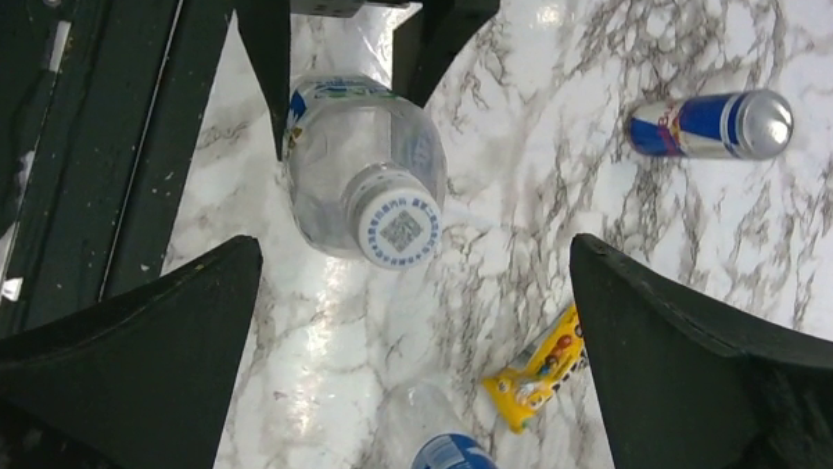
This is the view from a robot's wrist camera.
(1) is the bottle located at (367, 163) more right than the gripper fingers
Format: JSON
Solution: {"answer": false}
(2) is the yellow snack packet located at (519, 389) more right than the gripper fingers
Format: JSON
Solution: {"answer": true}
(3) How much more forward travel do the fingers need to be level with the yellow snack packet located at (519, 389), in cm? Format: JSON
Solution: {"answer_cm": 7.5}
